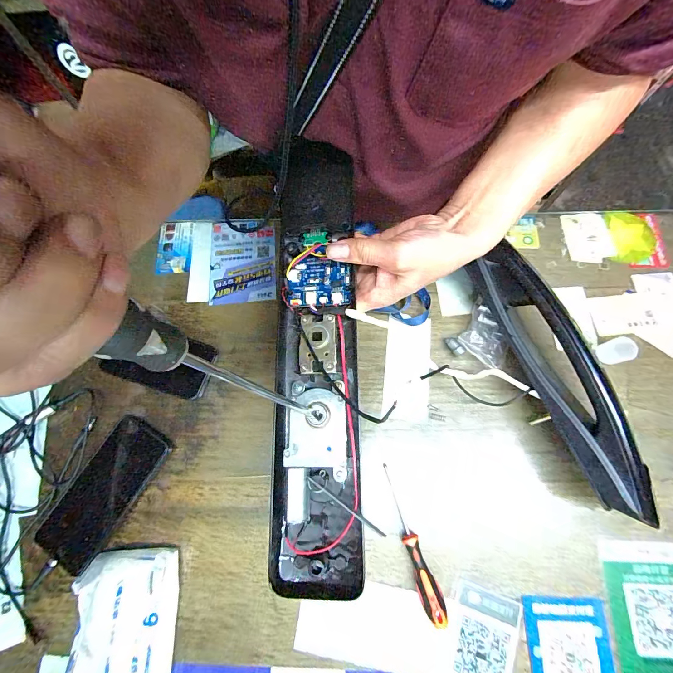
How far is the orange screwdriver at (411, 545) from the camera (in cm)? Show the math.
Edge pixels: (385, 463), (441, 629)
Real size across the view ≈ 19.2 cm
Size in the image = √((441 - 385)² + (629 - 463)²) = 175 px
Focal length ≈ 320 px
Depth = focal length × real size / size in the image = 320 × 19.2 / 175 = 35.1 cm
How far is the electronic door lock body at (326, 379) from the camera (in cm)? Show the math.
Edge pixels: (317, 143), (314, 598)
Real size across the view ≈ 40.5 cm
Size in the image = √((317 - 314)² + (598 - 143)²) = 455 px
Depth = focal length × real size / size in the image = 320 × 40.5 / 455 = 28.5 cm
